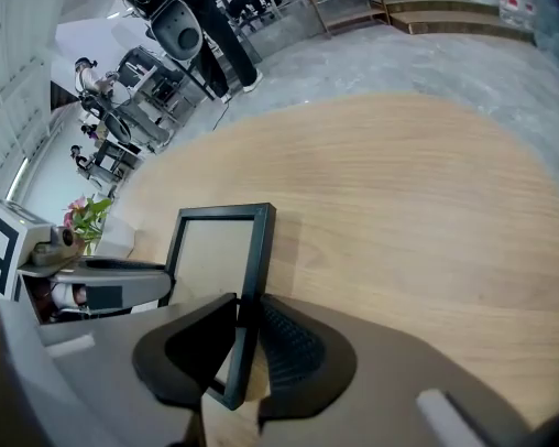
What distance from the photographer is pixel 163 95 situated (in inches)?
73.42

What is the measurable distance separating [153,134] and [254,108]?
1.734 meters

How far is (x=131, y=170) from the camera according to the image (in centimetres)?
295.0

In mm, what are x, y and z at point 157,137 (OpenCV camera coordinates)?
(-1679, -1237, 1800)

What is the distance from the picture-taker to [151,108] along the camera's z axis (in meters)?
1.747

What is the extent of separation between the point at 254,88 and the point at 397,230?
1669 millimetres

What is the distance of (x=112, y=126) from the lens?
4.242ft

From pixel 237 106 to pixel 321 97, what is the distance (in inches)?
31.74

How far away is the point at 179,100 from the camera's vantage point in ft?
6.248

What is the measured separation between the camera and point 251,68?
109.6cm

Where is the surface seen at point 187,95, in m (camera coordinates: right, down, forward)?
(-1.318, -1.958, 1.882)

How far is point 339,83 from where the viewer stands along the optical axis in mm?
793

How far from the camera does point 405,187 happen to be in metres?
0.094

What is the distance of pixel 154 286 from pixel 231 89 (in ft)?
6.756

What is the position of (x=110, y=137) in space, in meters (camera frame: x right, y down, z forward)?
(-2.826, -1.502, 1.763)

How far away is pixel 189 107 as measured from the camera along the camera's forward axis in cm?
201.6
